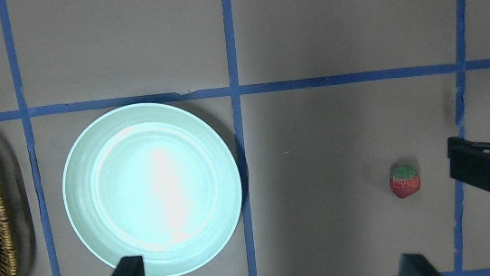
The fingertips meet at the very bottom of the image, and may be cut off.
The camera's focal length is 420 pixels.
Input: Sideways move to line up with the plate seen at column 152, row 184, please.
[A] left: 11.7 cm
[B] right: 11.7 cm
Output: [A] left: 11.7 cm
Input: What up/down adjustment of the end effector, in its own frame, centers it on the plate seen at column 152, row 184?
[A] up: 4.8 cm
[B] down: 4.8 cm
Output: [B] down: 4.8 cm
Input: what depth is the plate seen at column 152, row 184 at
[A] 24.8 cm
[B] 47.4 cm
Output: [B] 47.4 cm
